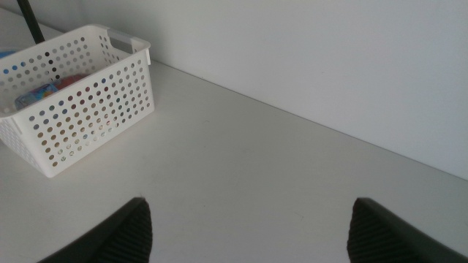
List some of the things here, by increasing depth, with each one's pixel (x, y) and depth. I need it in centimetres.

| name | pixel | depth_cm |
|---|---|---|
| white plastic basket | [52, 134] | 50.6 |
| colorful plastic package | [37, 94] | 60.5 |

